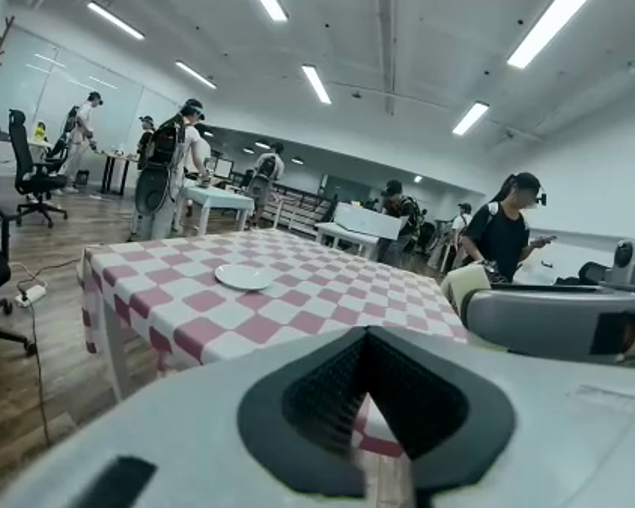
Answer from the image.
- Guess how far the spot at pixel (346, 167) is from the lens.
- 5.07m
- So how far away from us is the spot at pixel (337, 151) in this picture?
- 4.71m
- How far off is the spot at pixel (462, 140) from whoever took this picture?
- 3.89m
